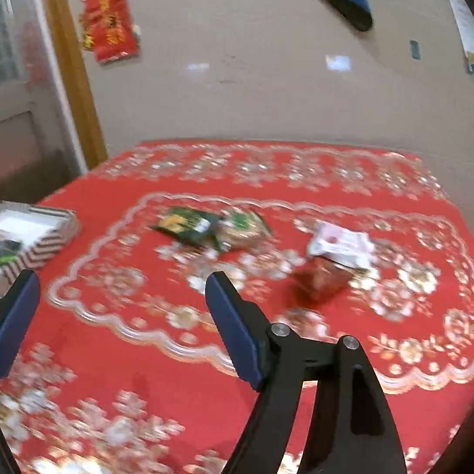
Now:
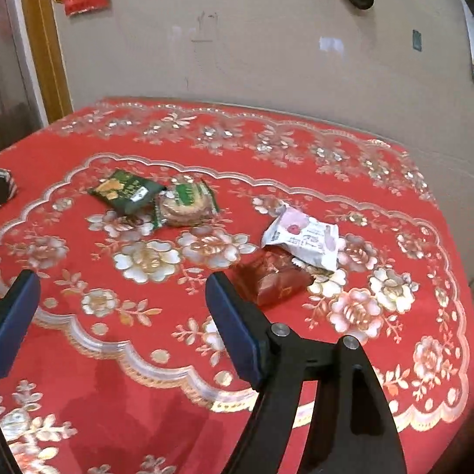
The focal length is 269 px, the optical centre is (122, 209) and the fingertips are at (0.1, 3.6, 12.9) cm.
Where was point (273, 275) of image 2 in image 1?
[322, 277]
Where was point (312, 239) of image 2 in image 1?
[347, 246]
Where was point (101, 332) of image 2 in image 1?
[190, 342]
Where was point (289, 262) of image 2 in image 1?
[332, 266]
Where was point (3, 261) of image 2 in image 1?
[82, 291]
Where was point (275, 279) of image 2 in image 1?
[324, 280]
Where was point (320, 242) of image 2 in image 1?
[354, 247]
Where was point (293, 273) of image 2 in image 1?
[337, 274]
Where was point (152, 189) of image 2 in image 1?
[212, 220]
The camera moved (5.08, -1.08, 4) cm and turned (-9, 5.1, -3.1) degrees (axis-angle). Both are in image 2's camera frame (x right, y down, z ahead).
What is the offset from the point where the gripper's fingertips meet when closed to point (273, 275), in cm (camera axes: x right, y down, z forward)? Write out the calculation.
Same point in image 1: (322, 277)
Lens distortion: too large to triangulate
Estimated depth ≈ 16.7 cm
Right of the camera ≈ 10.9 cm
Down from the camera ≈ 4.8 cm
Offset = (right, down, depth) − fingertips = (10.9, 4.8, 16.7) − (0.1, 3.6, 12.9) = (10.8, 1.2, 3.8) cm
Is that point where the fingertips would close? no
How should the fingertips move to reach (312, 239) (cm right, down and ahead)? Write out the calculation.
Same point in image 1: (347, 246)
Lens distortion: too large to triangulate
Estimated depth ≈ 20.3 cm
Right of the camera ≈ 17.7 cm
Down from the camera ≈ 2.9 cm
Offset = (right, down, depth) − fingertips = (17.7, 2.9, 20.3) − (0.1, 3.6, 12.9) = (17.6, -0.7, 7.4) cm
Is that point where the fingertips would close? no
